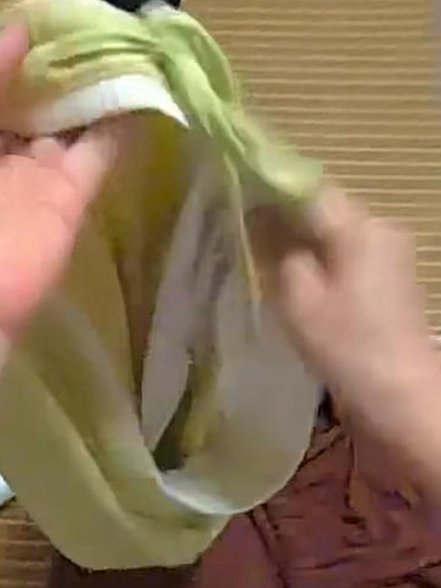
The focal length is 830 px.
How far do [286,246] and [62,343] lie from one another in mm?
140

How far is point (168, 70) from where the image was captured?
32.3 cm

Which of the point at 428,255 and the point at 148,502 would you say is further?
the point at 428,255

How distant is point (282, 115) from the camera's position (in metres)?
1.421

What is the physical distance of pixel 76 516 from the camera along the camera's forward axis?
0.528 meters

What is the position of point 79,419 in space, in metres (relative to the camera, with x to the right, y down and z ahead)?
(-0.083, 0.074, 0.477)

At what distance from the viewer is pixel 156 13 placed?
1.105 ft

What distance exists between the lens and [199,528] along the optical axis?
1.964ft

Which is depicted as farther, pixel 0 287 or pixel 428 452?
pixel 428 452

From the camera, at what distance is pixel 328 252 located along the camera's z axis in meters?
0.390

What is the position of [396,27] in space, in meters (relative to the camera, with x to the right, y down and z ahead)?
(0.256, -0.384, 1.341)

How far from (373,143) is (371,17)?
18.5cm

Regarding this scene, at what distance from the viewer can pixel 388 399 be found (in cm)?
38.5

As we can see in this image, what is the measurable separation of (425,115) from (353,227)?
3.395ft

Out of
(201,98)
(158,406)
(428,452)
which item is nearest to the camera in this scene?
(201,98)

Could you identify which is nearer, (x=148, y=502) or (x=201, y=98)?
(x=201, y=98)

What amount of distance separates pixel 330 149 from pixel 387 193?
119 millimetres

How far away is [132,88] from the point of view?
0.326 m

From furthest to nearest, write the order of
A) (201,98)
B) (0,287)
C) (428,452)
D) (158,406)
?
(158,406) → (428,452) → (201,98) → (0,287)

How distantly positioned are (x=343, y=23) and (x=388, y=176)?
0.245 metres

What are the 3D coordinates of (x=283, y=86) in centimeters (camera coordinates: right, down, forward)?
(9.5, -31.9, 139.8)

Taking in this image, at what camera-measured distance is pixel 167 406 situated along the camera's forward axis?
51.4cm
